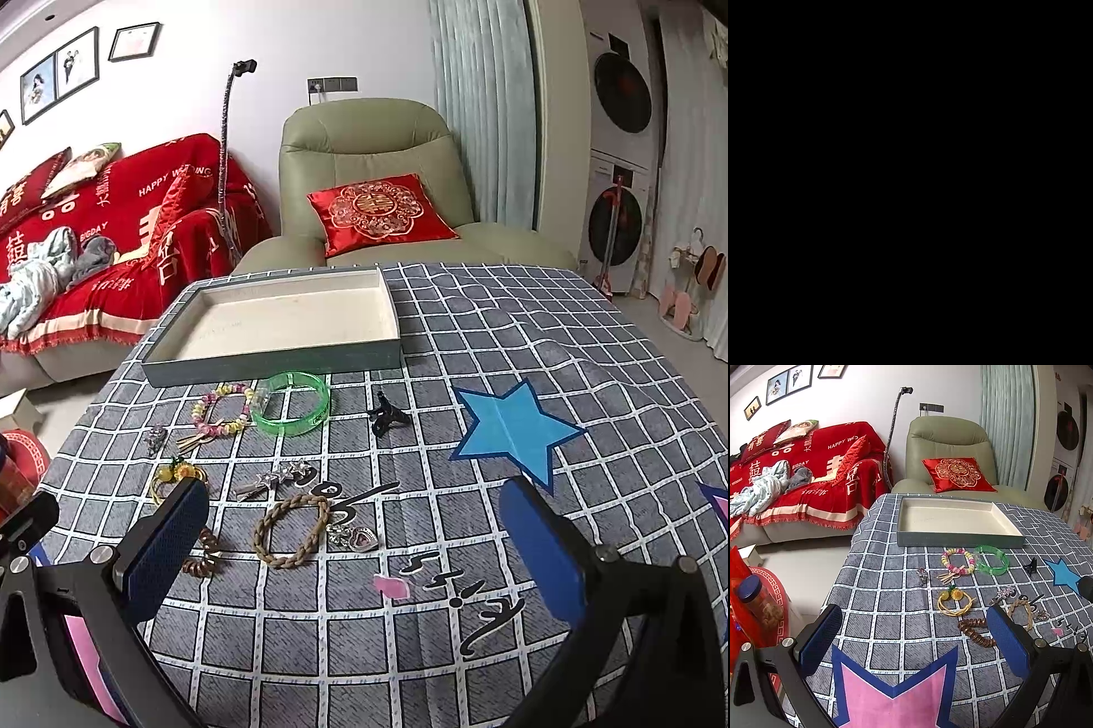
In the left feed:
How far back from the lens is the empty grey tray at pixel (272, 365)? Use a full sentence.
The distance from the camera to the empty grey tray at pixel (272, 365) comes out to 0.339 meters.
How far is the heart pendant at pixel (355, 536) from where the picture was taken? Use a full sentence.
Seen from the camera, the heart pendant at pixel (355, 536) lies at a depth of 0.207 meters.
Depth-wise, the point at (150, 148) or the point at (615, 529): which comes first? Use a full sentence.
Between the point at (150, 148) and the point at (615, 529), the one closer to the camera is the point at (615, 529).
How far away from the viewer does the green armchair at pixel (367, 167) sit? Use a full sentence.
The range from the camera to the green armchair at pixel (367, 167) is 1.206 meters.
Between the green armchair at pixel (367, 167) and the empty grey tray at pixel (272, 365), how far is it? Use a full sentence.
The green armchair at pixel (367, 167) lies at a distance from the empty grey tray at pixel (272, 365) of about 1.170 meters.
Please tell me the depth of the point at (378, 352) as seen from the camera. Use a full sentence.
The distance from the camera to the point at (378, 352) comes out to 0.339 meters.
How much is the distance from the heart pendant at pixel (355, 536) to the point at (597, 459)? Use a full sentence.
The actual distance between the heart pendant at pixel (355, 536) and the point at (597, 459) is close to 0.212 meters.
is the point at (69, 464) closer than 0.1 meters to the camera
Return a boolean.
False
